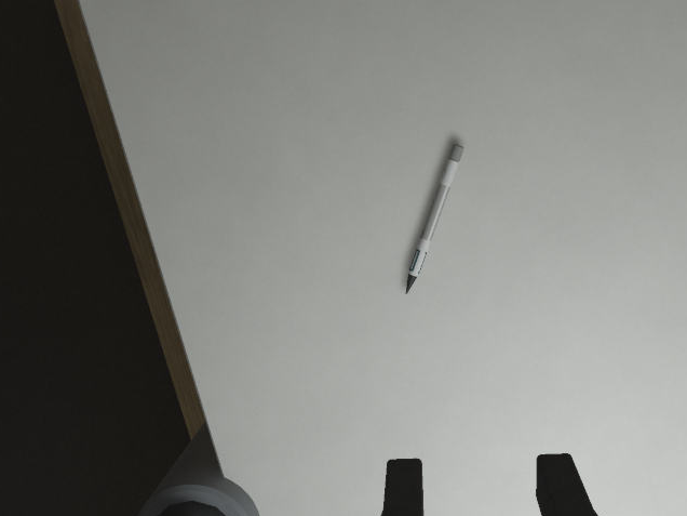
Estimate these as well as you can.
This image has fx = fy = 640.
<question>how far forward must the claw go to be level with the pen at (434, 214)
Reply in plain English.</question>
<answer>The approach-axis offset between the TCP and the pen at (434, 214) is 29.9 centimetres.</answer>
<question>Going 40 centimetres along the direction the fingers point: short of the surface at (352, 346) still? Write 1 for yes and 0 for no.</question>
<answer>0</answer>
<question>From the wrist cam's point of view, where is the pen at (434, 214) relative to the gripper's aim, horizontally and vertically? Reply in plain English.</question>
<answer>Aiming the tool tip at the pen at (434, 214) without moving forward requires 0.2 centimetres to the left and 0.0 centimetres up.</answer>
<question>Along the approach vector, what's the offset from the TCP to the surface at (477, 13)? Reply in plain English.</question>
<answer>Only counting the approach direction, the surface at (477, 13) is forward of the fingertip plane by 31.5 centimetres.</answer>
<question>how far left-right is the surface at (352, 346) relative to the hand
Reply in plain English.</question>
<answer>In the left-right direction, the surface at (352, 346) is displaced from the claw by 6.0 centimetres to the left.</answer>
